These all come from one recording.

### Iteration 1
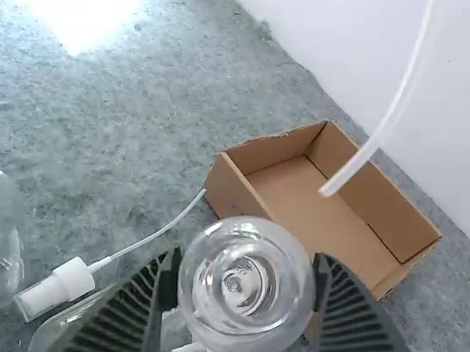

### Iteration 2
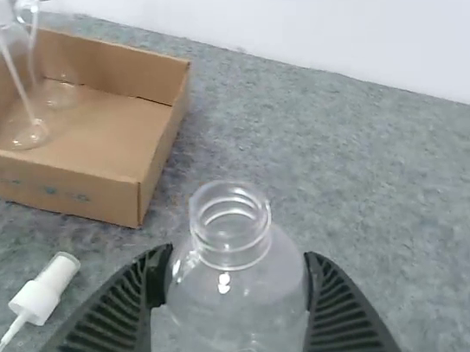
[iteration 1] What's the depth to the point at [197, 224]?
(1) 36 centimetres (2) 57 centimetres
1
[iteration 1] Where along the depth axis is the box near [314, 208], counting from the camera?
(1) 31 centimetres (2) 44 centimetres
2

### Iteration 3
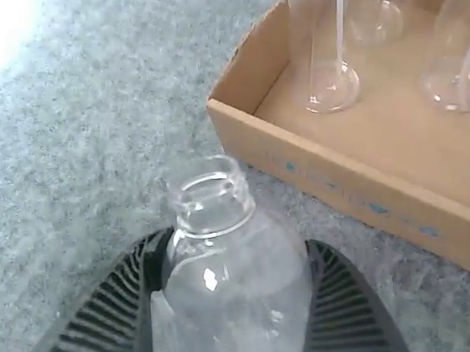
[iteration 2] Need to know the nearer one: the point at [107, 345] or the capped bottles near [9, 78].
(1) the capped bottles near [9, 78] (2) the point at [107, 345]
2
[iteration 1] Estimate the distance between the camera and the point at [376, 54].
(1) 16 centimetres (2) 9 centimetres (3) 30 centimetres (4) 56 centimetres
4
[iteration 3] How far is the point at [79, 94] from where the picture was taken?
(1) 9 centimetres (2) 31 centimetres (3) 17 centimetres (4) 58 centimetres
2
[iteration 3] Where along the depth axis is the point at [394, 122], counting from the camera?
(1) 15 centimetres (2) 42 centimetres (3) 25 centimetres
3
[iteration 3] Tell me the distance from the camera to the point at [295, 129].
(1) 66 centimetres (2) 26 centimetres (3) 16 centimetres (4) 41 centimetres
2
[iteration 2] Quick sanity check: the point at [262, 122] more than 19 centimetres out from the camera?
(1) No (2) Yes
2
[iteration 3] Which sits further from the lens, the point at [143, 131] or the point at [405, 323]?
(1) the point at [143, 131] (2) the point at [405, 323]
1
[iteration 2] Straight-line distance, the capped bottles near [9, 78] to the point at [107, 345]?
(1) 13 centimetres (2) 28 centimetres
2
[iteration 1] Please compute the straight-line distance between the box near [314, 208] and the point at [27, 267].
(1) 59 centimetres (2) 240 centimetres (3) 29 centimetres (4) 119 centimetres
3
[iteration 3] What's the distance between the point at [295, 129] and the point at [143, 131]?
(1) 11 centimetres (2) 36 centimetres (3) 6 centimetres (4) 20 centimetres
1
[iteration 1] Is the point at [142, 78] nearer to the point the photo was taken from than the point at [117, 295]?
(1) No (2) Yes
1
